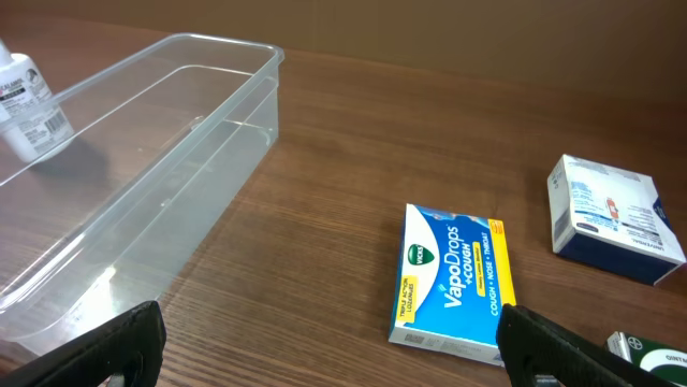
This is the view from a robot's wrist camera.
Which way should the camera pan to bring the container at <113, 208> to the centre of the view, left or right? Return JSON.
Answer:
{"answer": "left"}
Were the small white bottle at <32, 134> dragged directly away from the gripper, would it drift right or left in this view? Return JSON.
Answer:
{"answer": "left"}
